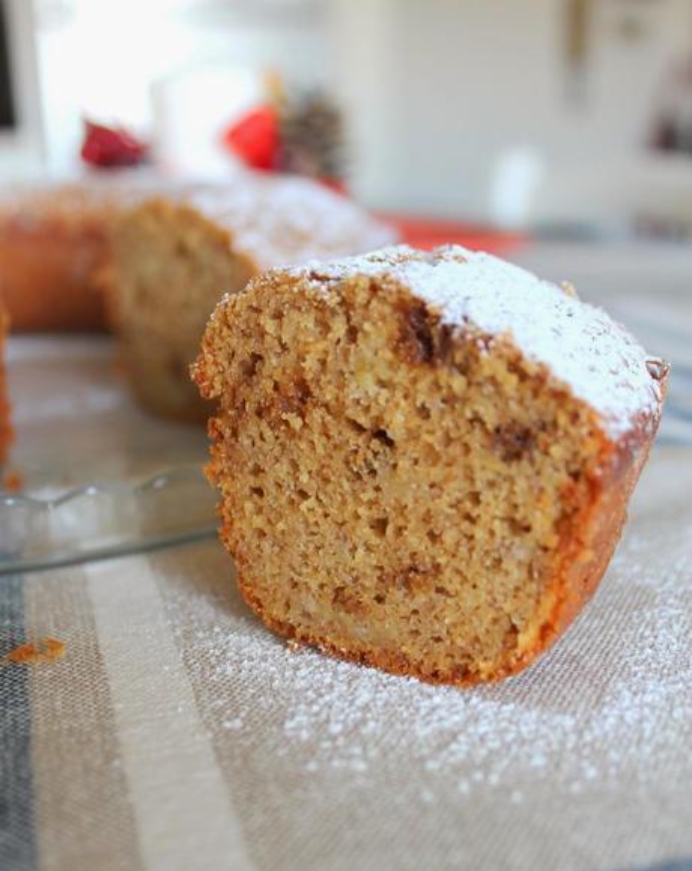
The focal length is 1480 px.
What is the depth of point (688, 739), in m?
0.252
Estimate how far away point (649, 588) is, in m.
0.306
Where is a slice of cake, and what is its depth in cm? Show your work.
Location: (424, 455)
Edge pixels: (203, 391), (623, 513)
Span in the image = sqrt((623 - 203)^2 + (513 - 391)^2) = 437 px
Real span: about 7.8 cm
Distance = focal length * real span / span in the image = 1480 * 7.8 / 437 = 26.4 cm
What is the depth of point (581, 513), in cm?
25.0
